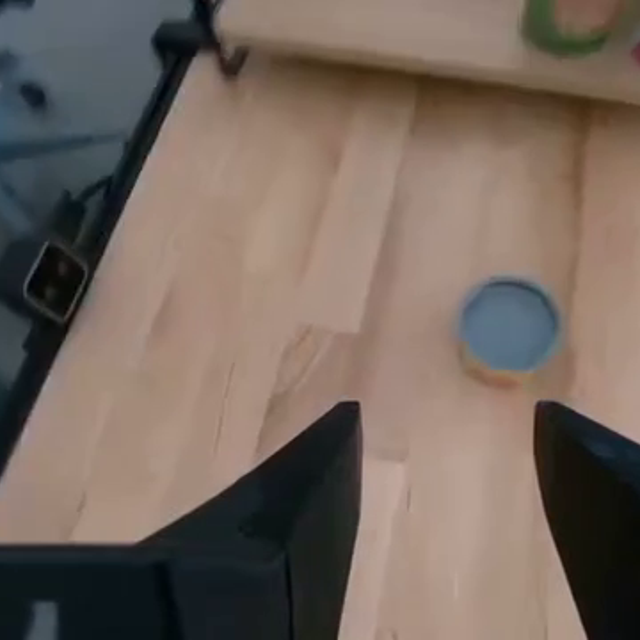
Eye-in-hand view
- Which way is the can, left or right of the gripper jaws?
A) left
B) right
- B
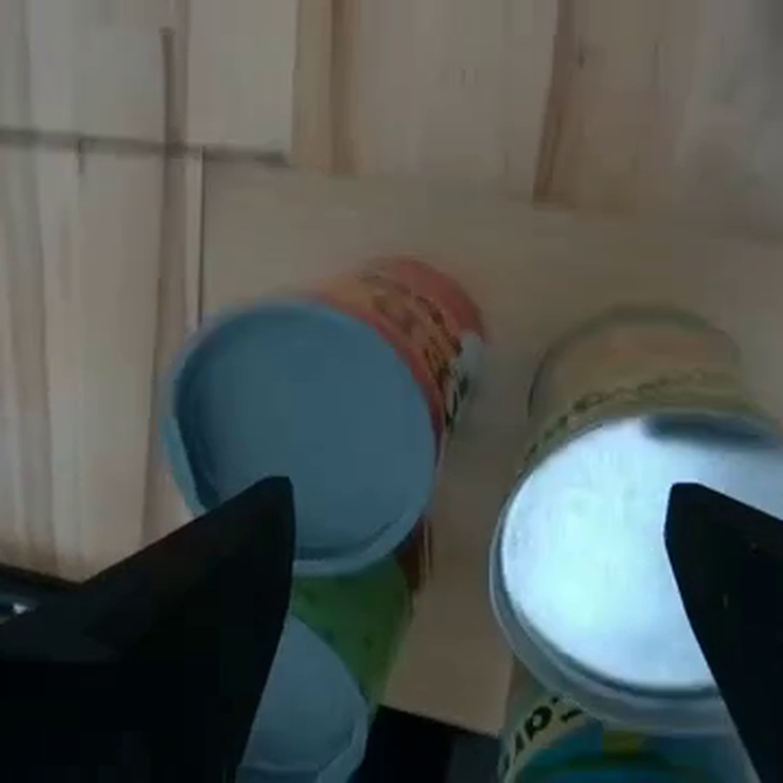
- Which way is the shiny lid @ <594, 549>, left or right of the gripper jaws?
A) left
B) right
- B
